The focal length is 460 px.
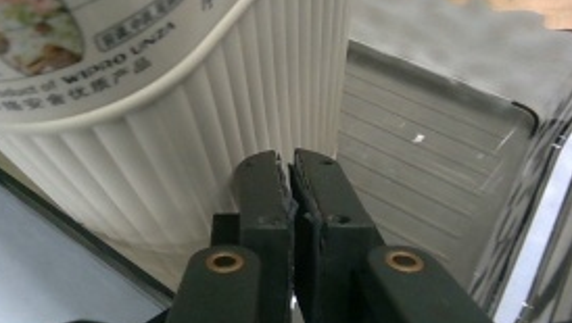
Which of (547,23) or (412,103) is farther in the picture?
(412,103)

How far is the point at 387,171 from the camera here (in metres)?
0.187

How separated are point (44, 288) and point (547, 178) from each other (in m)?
0.181

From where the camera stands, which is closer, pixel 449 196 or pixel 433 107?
pixel 449 196

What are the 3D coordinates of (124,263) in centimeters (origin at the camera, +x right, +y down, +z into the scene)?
(-6.1, 3.9, 16.7)

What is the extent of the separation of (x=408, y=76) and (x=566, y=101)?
6.2 centimetres

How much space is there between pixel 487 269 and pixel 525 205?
0.084 ft

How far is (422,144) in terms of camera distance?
0.633ft

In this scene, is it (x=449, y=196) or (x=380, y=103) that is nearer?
(x=449, y=196)

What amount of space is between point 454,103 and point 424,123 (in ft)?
0.057

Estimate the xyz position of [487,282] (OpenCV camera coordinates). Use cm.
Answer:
(6.8, 4.1, 16.0)

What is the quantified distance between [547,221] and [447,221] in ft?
0.118

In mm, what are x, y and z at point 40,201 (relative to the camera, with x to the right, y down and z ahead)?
(-103, 17, 182)

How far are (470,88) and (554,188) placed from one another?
0.053 m

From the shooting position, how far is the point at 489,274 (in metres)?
0.161

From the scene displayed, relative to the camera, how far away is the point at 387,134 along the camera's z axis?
196 millimetres

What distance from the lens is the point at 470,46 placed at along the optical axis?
19.2 centimetres

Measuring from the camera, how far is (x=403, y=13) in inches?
7.71

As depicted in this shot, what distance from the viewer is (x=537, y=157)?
173 mm

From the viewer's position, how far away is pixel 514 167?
0.186 meters

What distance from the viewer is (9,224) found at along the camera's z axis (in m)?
0.180
